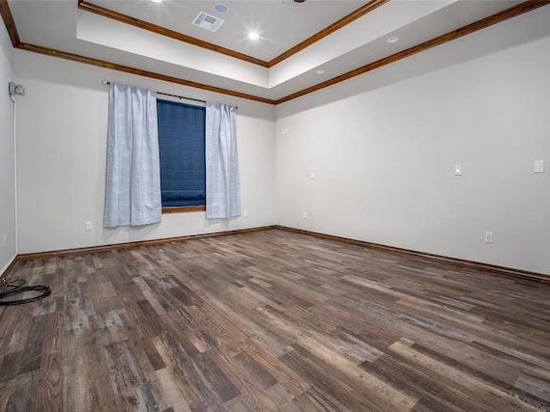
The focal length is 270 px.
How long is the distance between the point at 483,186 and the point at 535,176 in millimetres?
439

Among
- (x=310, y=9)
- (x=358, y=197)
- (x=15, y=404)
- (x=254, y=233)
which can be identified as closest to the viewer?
(x=15, y=404)

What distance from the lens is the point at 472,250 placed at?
121 inches

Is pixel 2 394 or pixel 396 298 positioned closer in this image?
pixel 2 394

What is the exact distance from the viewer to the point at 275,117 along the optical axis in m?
6.02

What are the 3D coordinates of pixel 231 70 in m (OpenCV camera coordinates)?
(-0.72, -2.27, 4.60)

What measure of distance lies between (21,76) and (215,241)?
3303mm

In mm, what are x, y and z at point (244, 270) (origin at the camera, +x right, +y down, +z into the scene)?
(-341, 724, 3055)

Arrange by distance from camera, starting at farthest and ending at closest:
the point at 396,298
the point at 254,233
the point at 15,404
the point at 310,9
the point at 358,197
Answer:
the point at 254,233
the point at 358,197
the point at 310,9
the point at 396,298
the point at 15,404

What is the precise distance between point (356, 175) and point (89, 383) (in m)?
3.98

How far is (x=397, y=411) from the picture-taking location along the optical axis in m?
1.09

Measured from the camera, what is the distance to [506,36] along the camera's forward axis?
9.09ft

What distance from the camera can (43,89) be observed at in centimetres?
363

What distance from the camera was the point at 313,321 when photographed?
1.87 meters

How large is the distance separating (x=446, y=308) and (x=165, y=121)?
462 cm

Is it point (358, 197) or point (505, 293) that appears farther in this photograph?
point (358, 197)

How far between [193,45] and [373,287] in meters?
4.21

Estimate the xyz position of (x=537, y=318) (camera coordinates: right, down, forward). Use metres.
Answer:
(1.84, 0.79, 1.85)

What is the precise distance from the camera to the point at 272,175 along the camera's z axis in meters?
5.99

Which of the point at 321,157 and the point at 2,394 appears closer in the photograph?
the point at 2,394

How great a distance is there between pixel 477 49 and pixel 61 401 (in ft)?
14.7

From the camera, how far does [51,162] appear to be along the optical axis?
3681 mm

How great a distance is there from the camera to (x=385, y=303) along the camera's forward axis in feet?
7.03
